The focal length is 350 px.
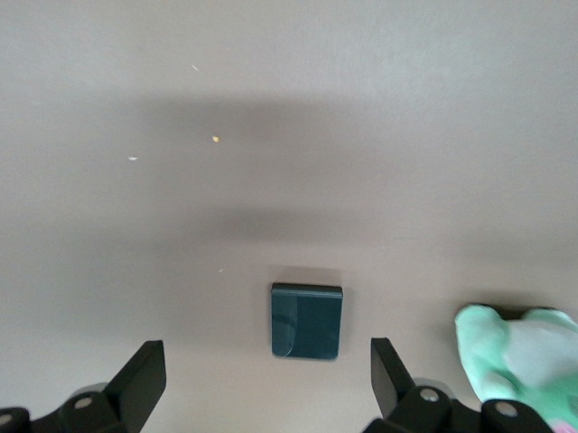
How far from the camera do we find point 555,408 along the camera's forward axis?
21.9 centimetres

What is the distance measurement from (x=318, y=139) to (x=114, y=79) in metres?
0.18

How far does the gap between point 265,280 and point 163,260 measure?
10.4cm

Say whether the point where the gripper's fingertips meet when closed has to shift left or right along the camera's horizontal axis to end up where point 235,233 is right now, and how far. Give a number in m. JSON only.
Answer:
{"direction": "left", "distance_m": 0.043}

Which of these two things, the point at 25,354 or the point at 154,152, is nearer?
the point at 154,152

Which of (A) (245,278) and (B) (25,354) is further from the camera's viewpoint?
(B) (25,354)

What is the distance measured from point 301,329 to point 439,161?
0.673 feet

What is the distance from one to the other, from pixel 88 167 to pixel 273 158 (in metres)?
0.18

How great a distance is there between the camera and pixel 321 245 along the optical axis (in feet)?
1.08

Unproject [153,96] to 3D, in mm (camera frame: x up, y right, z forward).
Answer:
(103, -118, 296)

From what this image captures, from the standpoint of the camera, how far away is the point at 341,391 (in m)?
0.39

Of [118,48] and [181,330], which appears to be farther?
[181,330]

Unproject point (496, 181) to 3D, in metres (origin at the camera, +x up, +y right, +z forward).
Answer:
(0.031, 0.173, 0.293)

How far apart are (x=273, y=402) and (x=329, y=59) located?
370 mm

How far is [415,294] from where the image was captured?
1.110ft

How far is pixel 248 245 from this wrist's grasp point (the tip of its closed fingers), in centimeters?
17.9

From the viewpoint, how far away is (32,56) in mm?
294

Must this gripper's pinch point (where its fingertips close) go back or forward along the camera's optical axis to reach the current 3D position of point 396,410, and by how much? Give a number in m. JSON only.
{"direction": "back", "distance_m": 0.066}

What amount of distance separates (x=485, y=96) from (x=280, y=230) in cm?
20.3

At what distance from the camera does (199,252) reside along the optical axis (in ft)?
1.13

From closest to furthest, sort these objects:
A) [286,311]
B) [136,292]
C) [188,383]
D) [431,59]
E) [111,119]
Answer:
1. [431,59]
2. [111,119]
3. [286,311]
4. [136,292]
5. [188,383]

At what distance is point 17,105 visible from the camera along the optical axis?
31.0 centimetres

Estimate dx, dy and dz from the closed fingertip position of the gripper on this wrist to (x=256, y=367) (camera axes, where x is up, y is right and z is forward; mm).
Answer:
(-109, -29, 227)

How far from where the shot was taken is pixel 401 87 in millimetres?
275

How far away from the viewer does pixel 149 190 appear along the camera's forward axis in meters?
0.33

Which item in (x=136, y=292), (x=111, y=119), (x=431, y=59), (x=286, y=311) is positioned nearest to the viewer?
(x=431, y=59)

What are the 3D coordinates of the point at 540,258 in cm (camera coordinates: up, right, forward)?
(-3.7, 22.5, 31.3)
